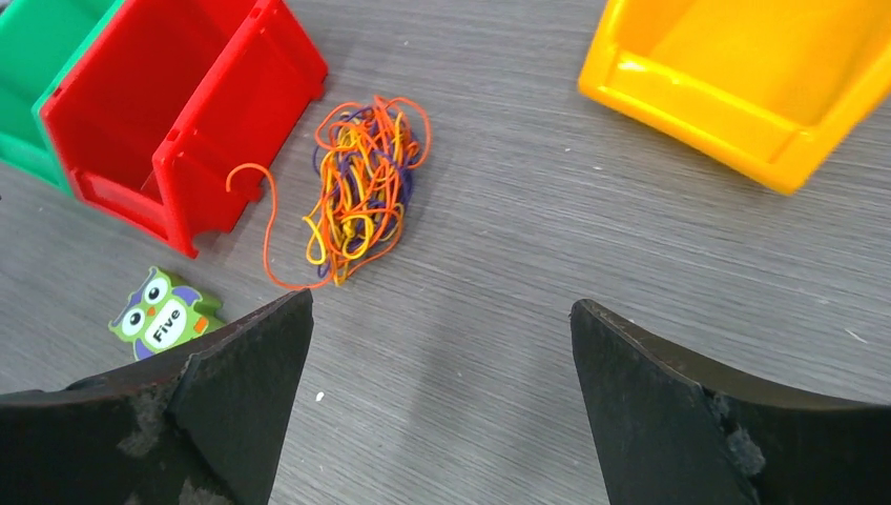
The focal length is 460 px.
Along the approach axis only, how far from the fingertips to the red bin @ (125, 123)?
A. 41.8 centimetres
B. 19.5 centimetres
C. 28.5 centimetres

B

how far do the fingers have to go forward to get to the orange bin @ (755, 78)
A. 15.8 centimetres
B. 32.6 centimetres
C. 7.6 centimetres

A

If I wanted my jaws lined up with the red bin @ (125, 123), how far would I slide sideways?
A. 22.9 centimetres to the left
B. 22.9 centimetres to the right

A

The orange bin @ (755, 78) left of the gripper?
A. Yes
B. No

B

